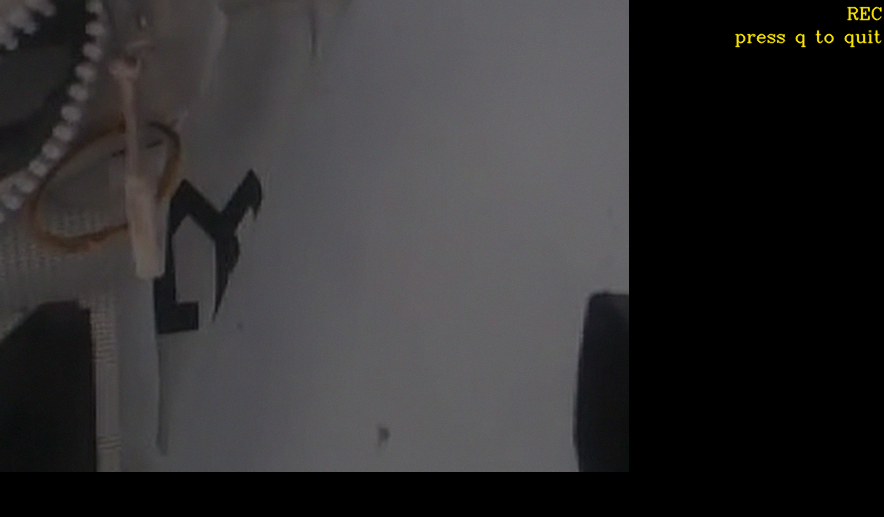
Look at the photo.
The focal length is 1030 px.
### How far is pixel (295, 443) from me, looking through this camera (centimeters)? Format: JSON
{"value_cm": 26.8}

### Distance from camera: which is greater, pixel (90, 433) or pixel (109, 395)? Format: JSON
{"value": "pixel (109, 395)"}

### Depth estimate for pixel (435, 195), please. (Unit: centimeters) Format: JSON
{"value_cm": 29.9}

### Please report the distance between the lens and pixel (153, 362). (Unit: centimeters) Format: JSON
{"value_cm": 23.9}

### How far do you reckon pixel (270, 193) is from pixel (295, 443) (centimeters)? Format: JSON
{"value_cm": 6.3}

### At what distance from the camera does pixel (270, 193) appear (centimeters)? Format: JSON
{"value_cm": 27.5}

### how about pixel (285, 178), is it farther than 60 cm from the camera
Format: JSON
{"value": false}

